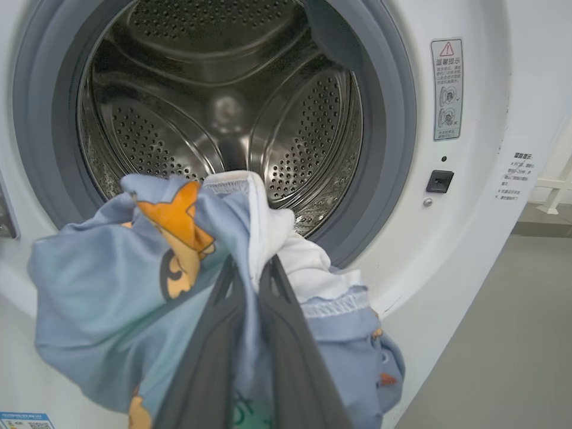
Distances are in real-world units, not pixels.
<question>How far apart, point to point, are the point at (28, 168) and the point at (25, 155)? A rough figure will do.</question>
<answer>0.01 m</answer>
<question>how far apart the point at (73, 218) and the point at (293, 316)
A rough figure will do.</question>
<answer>0.26 m</answer>
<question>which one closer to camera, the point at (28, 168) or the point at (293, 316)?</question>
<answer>the point at (293, 316)</answer>
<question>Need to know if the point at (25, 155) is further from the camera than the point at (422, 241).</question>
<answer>no</answer>
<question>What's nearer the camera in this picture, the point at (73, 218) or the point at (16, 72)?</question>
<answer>the point at (16, 72)</answer>
